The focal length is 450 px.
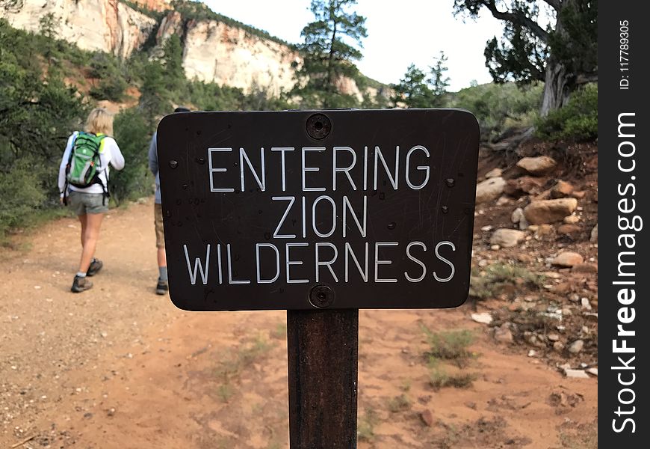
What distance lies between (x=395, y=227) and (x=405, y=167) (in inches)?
5.6

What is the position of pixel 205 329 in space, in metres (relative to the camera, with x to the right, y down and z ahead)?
(-1.00, 0.88, 3.82)

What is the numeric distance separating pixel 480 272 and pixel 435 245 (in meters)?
4.30

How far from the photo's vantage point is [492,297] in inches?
177

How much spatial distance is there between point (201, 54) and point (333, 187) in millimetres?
62005

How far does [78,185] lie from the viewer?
400 centimetres

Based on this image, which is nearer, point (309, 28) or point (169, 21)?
point (309, 28)

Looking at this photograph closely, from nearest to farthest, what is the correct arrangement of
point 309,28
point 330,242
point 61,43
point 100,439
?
point 330,242 → point 100,439 → point 309,28 → point 61,43

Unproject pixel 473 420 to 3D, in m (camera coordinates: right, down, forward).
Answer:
(0.87, 1.15, 2.67)

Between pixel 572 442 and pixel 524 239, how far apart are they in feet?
12.4

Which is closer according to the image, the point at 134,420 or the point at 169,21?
the point at 134,420

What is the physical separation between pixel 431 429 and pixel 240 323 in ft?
6.28

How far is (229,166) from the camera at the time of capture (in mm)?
1043

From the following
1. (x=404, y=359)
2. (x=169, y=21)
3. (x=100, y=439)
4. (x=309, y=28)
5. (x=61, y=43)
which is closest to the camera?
(x=100, y=439)

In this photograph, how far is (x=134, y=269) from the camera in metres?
4.98

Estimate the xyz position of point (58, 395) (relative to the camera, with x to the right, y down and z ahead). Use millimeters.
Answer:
(-1627, 1043, 2775)

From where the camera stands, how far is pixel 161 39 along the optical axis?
55969 millimetres

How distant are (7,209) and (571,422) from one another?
614 cm

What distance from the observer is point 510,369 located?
3262 mm

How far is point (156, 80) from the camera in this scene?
23.8 m

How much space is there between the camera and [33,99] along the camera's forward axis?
7539 millimetres

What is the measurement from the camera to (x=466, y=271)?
1.09m

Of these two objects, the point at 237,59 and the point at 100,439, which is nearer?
the point at 100,439
